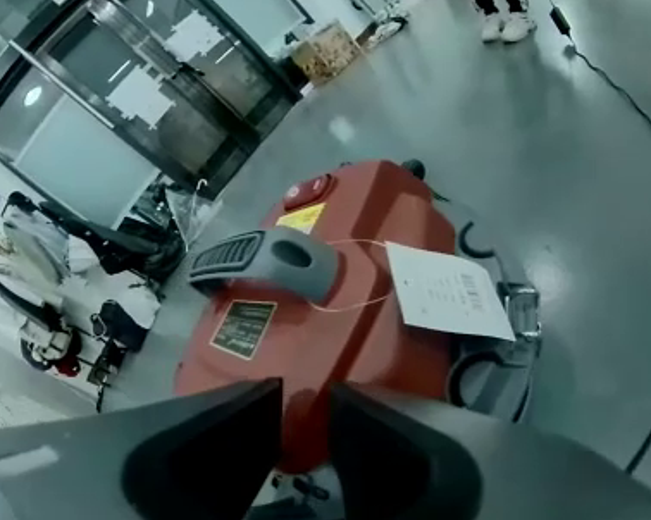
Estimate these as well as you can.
What's the straight distance from the surface at column 152, row 236 over to the surface at column 403, row 116, in m? Round it. Format: JSON
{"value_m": 2.6}
Please verify whether the lens is less than 1 meter from the surface at column 128, row 105. Format: JSON
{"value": false}
Check if the surface at column 145, row 257 is closer to camera than the surface at column 152, row 236. Format: JSON
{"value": true}
Tell me how far into the scene the surface at column 403, row 116 sits, measured from the camera. Report lengths in m. Round it. Format: JSON
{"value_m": 1.1}
how far away is the surface at column 369, row 95 from the camera in this shot
Report lengths in m. Round it. Format: JSON
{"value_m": 1.5}
the camera and the surface at column 229, row 112 less than 2 meters apart? Format: JSON
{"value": false}
Can you tell how far the surface at column 138, row 195 is from the camera, in m? Round it. Format: JSON
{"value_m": 2.2}
